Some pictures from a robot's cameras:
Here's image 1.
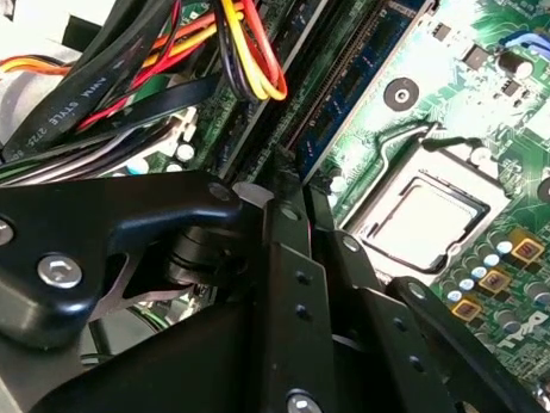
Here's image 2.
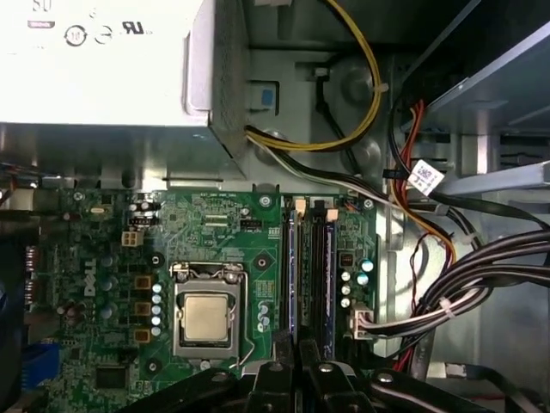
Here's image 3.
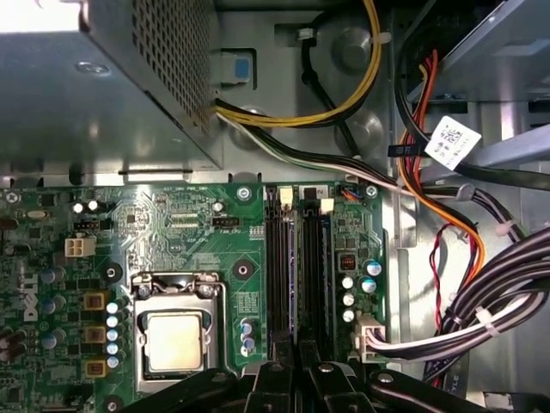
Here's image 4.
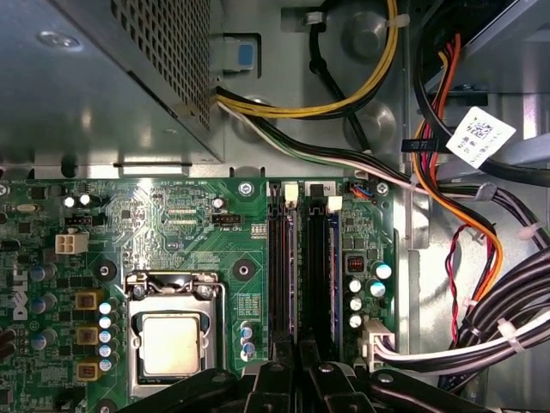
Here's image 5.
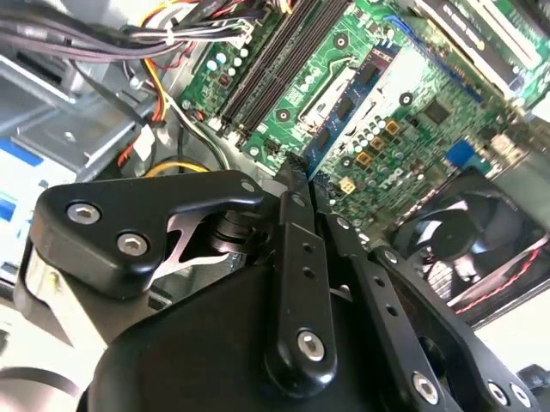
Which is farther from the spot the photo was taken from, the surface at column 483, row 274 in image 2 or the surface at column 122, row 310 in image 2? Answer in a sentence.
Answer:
The surface at column 122, row 310 in image 2 is more distant.
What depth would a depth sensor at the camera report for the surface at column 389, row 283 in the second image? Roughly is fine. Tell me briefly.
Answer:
Around 25 cm.
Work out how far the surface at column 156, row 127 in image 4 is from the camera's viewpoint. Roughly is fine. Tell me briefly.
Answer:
Maybe 11 cm.
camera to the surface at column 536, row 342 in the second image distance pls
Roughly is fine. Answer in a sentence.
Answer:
That's 26 cm.
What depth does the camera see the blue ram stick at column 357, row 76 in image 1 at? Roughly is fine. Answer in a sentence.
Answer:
Its depth is about 15 cm.
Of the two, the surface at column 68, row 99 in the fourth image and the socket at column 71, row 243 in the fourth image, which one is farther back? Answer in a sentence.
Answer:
The more distant is the socket at column 71, row 243 in the fourth image.
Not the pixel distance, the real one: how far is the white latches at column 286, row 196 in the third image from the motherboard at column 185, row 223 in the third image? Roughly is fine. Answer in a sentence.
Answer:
My estimate is 6 cm.
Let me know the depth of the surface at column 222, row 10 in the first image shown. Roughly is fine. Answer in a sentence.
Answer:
Its depth is about 9 cm.
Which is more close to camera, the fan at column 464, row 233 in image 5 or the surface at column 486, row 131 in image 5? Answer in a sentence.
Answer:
That would be the fan at column 464, row 233 in image 5.
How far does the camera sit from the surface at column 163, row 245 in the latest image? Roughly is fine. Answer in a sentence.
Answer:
It's 8 cm away.
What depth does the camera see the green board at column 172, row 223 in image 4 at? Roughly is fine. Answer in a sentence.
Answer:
That's 18 cm.
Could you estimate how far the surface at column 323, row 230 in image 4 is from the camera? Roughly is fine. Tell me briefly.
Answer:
17 cm.
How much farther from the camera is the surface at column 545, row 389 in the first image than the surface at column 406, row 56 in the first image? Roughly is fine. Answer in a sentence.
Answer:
The gap is 8 cm.
